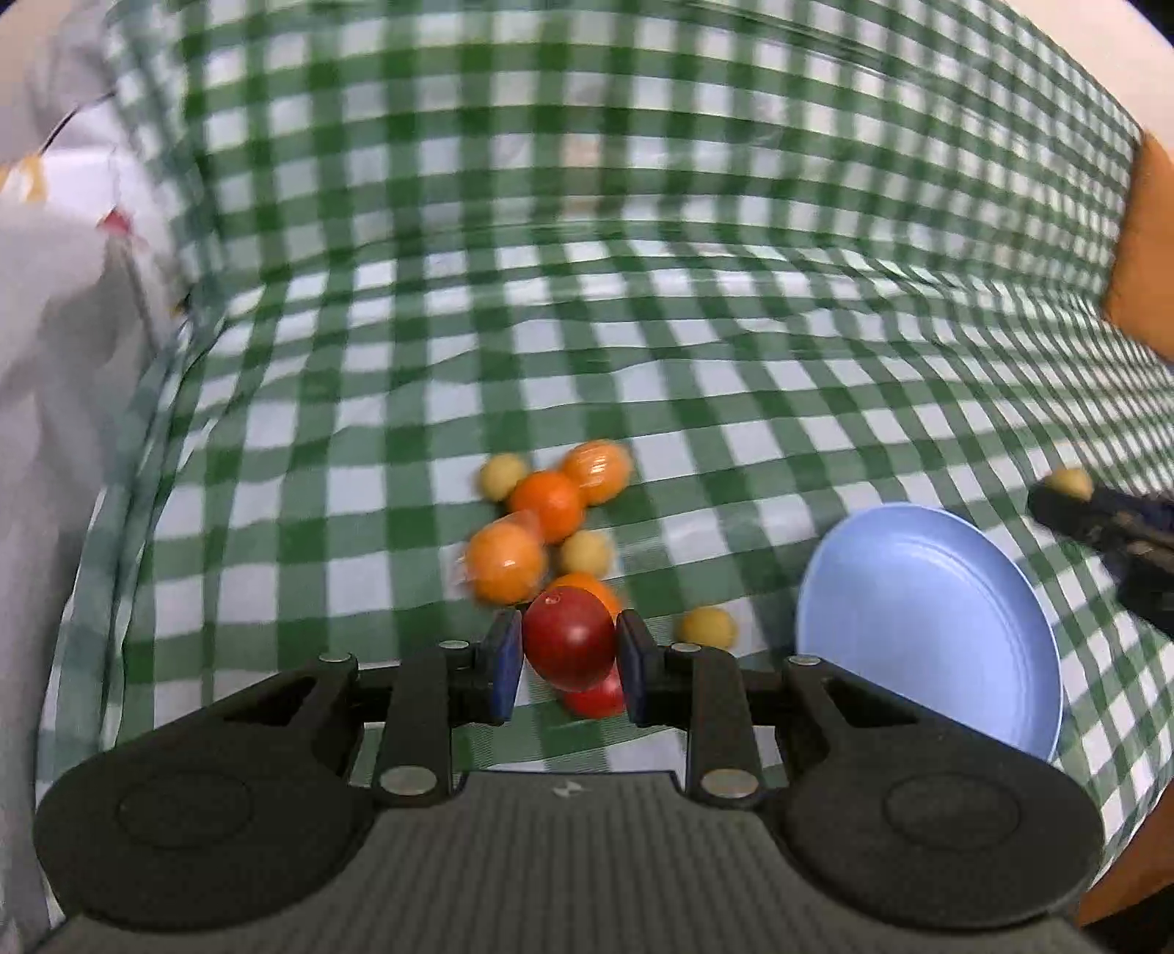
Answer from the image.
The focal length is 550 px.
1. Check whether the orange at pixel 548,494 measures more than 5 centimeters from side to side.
No
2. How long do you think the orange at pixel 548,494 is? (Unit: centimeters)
About 3.7 centimeters
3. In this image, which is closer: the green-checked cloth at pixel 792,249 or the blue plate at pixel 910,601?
The blue plate
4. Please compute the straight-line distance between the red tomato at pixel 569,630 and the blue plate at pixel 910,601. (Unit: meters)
About 0.245 meters
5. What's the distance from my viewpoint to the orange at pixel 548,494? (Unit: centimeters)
About 27.4 centimeters
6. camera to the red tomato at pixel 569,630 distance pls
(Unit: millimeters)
About 141 millimeters
